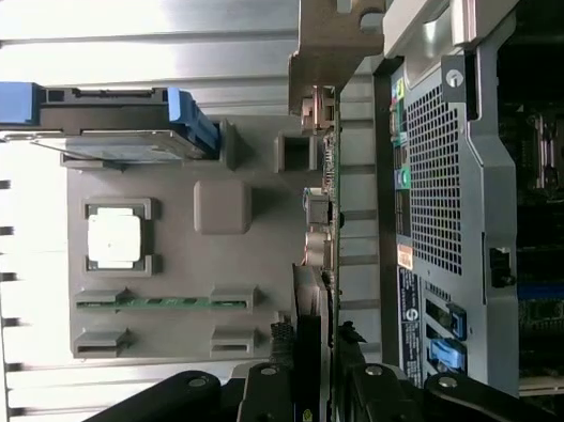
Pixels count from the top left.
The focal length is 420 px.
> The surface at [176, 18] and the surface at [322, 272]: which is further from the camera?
surface at [176, 18]
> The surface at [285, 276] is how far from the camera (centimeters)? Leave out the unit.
36.4
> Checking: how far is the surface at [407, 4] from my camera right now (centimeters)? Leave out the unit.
25.2
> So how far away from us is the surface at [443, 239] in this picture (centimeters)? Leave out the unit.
25.1
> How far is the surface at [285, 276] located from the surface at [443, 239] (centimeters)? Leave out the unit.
15.2
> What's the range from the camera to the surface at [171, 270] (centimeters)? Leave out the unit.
36.3
